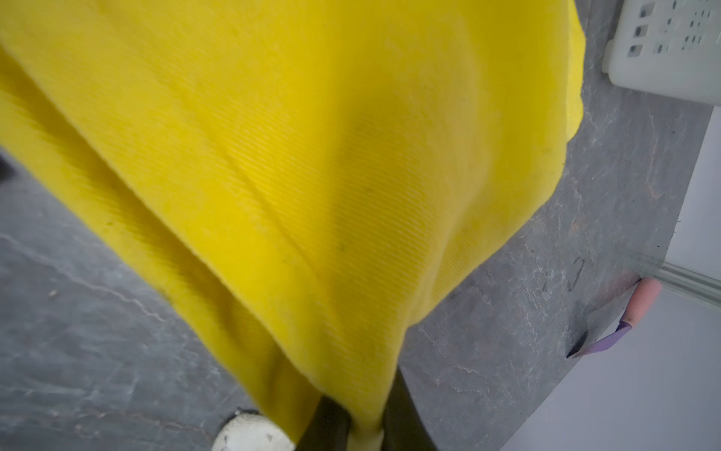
Query: i need the depth for pixel 184,337
I need it in cm. Return JSON.
Result: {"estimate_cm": 11.4}
Query: Depth-wise, which is further back, pixel 581,403 or pixel 594,94? Return JSON.
Result: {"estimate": "pixel 581,403"}
Query: Find the depth of pixel 595,213. I need it in cm. Return JSON.
Result: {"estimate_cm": 27.9}
Query: Quick one: depth of pixel 593,320 in cm? Return JSON.
Result: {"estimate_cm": 40.2}
Query: Tell me which of pixel 341,370 and pixel 472,291 sits nearer to the lens. Return JSON.
Result: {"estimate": "pixel 341,370"}
